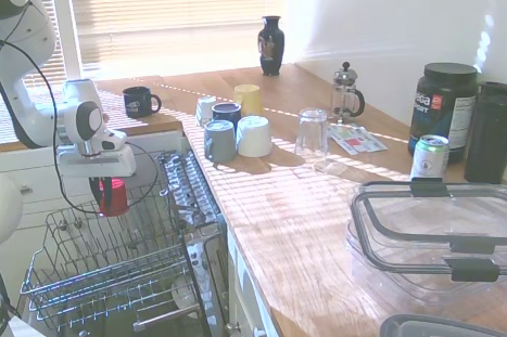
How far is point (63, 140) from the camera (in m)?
0.941
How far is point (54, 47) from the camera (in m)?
0.777
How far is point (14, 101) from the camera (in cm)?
86.7
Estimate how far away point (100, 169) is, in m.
1.081
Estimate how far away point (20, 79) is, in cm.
82.3
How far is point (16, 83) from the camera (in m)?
0.834
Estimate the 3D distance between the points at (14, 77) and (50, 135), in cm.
16.2
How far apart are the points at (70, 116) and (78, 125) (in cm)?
2.6
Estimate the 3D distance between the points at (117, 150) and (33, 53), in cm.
35.1
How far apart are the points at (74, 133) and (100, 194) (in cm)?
24.8
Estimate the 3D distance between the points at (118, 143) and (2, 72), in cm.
32.8
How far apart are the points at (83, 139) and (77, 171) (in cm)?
17.8
